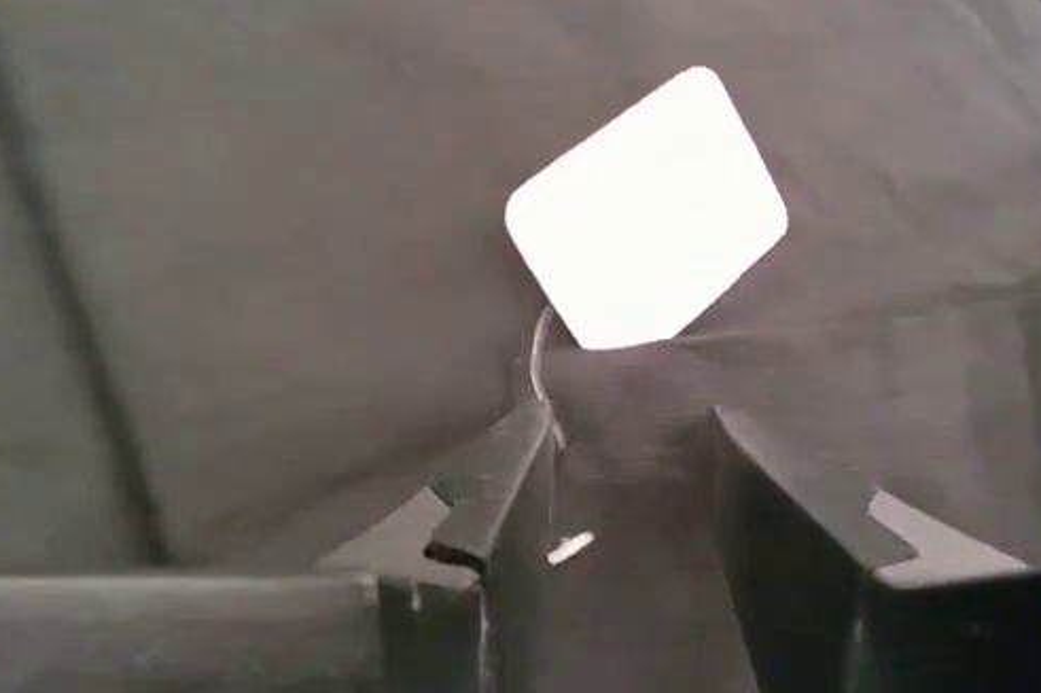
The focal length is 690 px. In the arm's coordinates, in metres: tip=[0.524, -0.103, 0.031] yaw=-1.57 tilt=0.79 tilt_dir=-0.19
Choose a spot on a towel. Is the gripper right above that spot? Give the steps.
Towel: at (622, 388)
Going straight down, the gripper lands at: (599, 453)
Offset right in the picture ≈ 0.004 m
Offset up in the picture ≈ 0.012 m
Picture right, in the arm's axes = (cos(yaw), sin(yaw)) = (cos(-1.57), sin(-1.57)) = (0.001, -1.000)
Picture up, in the arm's axes = (-sin(yaw), cos(yaw)) = (1.000, 0.001)
Move = offset right × picture right + offset up × picture up = 0.004 × (0.001, -1.000) + 0.012 × (1.000, 0.001) = (0.012, -0.004) m
Goal = tip + move = (0.524, -0.103) + (0.012, -0.004) = (0.536, -0.107) m
Distance to move = √(0.012² + (-0.004)²) = 0.013 m
Lined up (within 0.02 m)? 0.013 < 0.02, so yes
